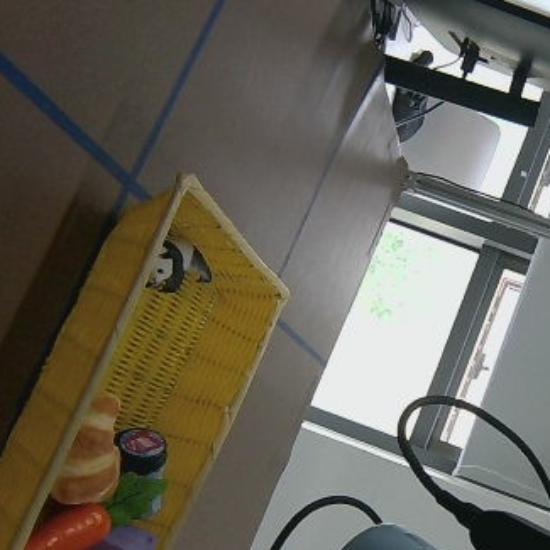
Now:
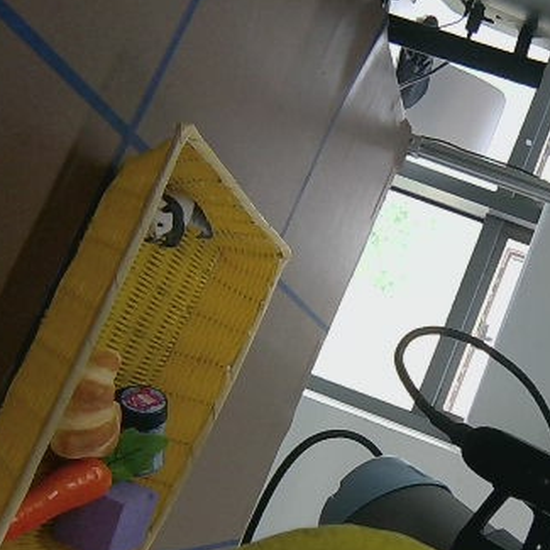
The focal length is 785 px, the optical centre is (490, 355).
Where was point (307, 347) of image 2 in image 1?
[305, 382]
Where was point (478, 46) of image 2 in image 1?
[473, 86]
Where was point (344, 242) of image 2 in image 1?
[341, 279]
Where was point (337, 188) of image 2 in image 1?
[335, 226]
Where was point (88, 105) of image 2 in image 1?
[91, 157]
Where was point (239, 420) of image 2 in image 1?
[237, 458]
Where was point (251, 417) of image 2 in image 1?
[248, 454]
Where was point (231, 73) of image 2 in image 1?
[231, 120]
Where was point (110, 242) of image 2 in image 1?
[112, 291]
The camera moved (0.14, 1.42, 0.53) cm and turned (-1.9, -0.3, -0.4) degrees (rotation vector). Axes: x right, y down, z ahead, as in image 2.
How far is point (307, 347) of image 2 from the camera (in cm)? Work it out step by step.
Same point in image 1: (305, 382)
Lens distortion: small
Corrected for the turn = (305, 382) rotated by (1.9, 0.3, 0.4) degrees = (309, 355)
Disparity in y = 355 - 347 = 8 px, too small to triangulate
Depth by eye ~ 134.8 cm
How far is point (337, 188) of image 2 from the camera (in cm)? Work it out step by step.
Same point in image 1: (335, 226)
Lens distortion: small
Corrected for the turn = (335, 226) rotated by (1.9, 0.3, 0.4) degrees = (339, 198)
Disparity in y = 198 - 188 = 10 px
Pixels from centre = 198 - 355 = -157 px
Depth = (focal length * move down - pixels from centre * move ahead) / disparity = (785 * 1.42 - (-157) * 0.53) / 10 = (1114.7 - (-83.21)) / 10 = 1197.91 / 10 = 119.8 cm
